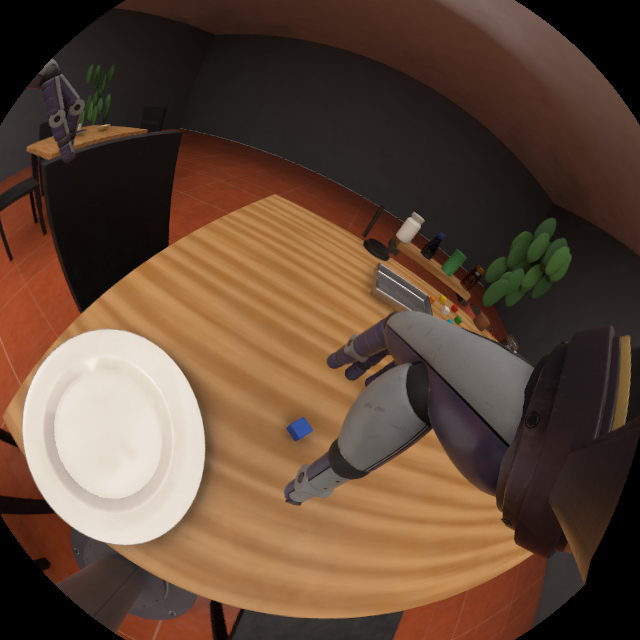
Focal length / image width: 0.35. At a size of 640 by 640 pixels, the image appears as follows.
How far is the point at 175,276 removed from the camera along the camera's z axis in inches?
13.03

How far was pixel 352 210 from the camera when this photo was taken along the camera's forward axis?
3612 mm

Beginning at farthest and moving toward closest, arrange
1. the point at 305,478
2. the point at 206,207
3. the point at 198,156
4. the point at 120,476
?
the point at 198,156, the point at 206,207, the point at 120,476, the point at 305,478

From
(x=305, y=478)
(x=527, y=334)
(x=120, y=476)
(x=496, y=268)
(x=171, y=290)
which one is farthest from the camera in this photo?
(x=527, y=334)

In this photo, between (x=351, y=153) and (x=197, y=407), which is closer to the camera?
(x=197, y=407)

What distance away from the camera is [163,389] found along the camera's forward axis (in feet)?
0.683

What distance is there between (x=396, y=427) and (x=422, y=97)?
6.153 meters

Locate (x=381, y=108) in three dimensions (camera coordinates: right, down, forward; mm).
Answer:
(1385, -4764, 3361)

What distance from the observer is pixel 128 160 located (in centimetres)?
29.9

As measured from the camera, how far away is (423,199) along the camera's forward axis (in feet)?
14.886

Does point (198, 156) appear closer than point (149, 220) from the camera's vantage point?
No

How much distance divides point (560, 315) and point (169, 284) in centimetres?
532.0

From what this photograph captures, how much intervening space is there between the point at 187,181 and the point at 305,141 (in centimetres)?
373.2

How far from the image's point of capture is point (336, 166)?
15.098 ft

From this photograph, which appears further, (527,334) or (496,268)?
(527,334)

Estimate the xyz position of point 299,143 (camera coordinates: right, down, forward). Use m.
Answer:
(-0.507, -4.365, 4.382)

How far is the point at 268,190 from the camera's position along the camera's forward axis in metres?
2.699

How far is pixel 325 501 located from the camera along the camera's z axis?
21.7cm

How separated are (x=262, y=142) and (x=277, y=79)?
1.886 meters

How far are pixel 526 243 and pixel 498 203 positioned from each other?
14.152ft

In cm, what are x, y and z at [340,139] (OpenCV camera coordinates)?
(48.3, -425.4, 412.2)

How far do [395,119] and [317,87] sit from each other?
78.94 inches

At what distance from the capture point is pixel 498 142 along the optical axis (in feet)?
9.471
